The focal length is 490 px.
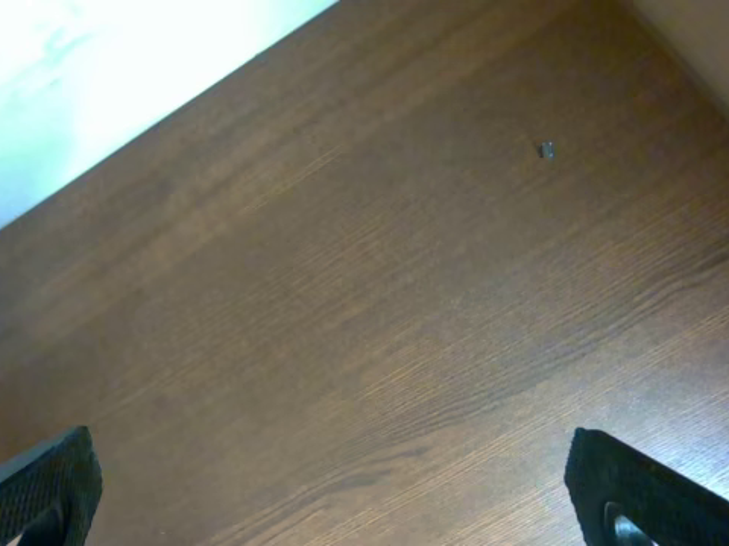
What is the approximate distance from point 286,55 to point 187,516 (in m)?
0.463

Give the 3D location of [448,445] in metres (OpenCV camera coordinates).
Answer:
(0.072, 0.147, 0.426)

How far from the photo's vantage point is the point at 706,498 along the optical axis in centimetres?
6.8

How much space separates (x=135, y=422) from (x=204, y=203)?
22.5cm

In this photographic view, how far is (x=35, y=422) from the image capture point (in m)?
0.478

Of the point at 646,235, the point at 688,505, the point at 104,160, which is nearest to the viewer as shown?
the point at 688,505

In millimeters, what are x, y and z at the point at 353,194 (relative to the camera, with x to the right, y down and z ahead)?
(-11, -75, 473)

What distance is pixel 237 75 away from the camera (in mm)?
511

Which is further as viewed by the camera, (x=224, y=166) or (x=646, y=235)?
(x=224, y=166)

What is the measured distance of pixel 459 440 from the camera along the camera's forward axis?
425mm

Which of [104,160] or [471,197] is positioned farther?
[104,160]

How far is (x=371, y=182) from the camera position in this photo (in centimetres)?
47.3

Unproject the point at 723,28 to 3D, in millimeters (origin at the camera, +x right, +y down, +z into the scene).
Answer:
(274, -188, 389)

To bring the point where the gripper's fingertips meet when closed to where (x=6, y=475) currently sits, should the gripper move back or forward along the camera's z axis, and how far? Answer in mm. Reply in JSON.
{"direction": "back", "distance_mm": 27}

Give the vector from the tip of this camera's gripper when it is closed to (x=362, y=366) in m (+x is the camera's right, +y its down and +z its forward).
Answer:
(0.003, 0.050, 0.351)

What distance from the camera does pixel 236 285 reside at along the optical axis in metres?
0.474

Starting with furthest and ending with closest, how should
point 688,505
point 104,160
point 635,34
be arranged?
point 104,160 > point 635,34 > point 688,505

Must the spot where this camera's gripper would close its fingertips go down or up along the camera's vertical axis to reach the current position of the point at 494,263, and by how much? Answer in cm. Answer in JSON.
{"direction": "up", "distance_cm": 4.3}

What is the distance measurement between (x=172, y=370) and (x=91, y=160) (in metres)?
0.244

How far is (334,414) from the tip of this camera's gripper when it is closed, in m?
0.360

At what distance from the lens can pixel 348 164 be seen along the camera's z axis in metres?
0.479

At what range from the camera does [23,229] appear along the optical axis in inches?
20.30

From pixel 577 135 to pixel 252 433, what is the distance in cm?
40.1

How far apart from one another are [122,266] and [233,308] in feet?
0.431

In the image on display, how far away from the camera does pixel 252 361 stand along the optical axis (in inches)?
18.09

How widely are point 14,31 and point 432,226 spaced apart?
0.366m

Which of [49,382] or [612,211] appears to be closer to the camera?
[612,211]
